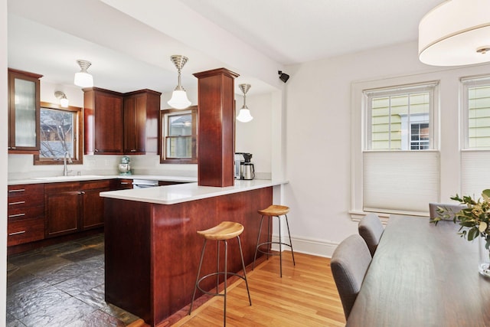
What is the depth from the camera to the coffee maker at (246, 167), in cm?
387.1
